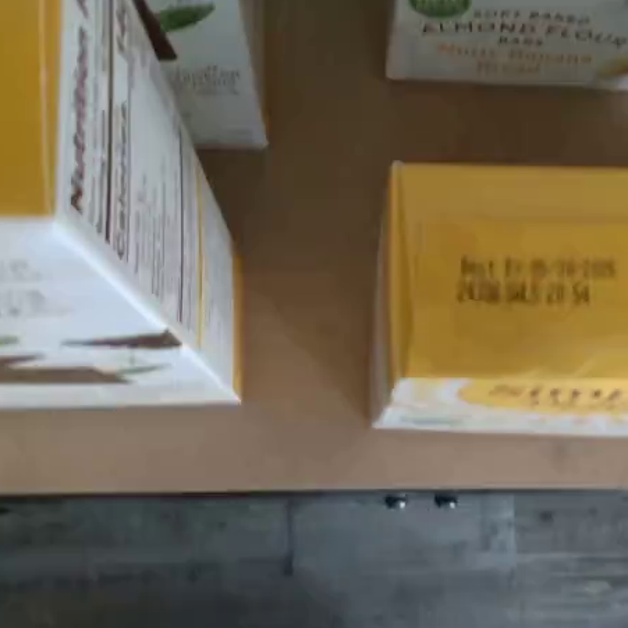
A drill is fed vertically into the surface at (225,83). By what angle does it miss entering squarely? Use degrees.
88

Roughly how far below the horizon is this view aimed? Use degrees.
79

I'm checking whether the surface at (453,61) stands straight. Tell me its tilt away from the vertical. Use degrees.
3

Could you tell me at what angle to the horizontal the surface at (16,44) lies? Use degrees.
7

